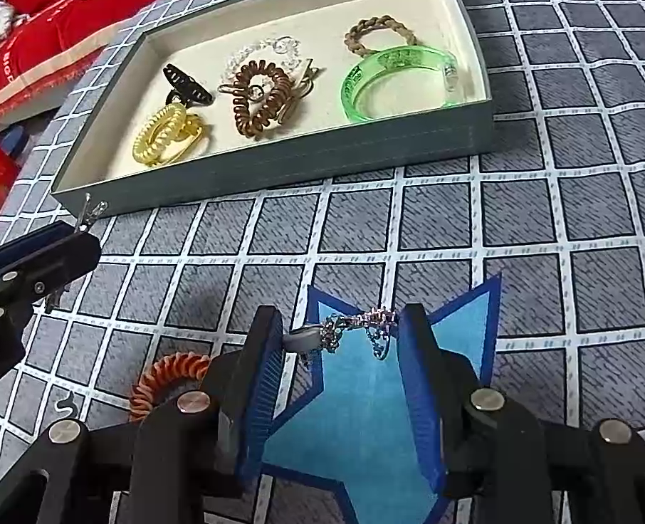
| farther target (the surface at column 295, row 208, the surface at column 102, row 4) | the surface at column 102, row 4 |
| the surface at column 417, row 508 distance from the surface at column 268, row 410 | 0.091 m |
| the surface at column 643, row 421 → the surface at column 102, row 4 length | 1.497 m |
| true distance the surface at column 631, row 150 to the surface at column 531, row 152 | 0.058 m |
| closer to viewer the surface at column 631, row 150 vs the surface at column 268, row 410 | the surface at column 268, row 410 |
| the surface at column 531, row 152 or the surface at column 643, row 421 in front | the surface at column 643, row 421 |
